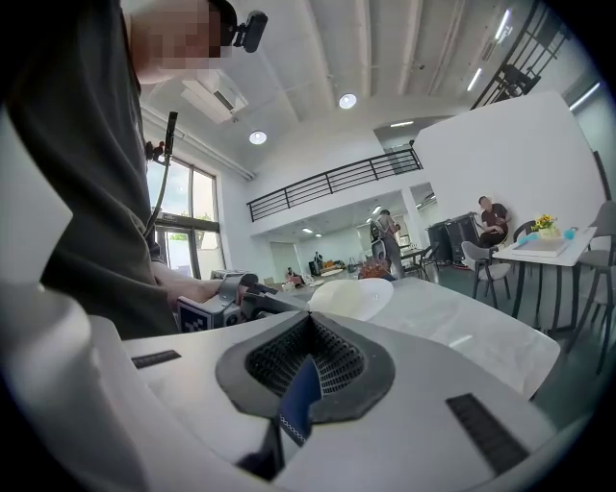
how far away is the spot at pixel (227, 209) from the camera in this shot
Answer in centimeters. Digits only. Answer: 422.1
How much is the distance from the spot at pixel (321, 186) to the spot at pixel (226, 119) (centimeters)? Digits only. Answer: 352.3
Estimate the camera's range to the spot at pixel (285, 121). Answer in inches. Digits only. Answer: 169.7
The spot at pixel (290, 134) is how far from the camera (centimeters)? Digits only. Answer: 477.9
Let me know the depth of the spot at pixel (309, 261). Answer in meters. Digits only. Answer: 7.291
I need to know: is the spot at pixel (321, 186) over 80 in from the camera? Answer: yes
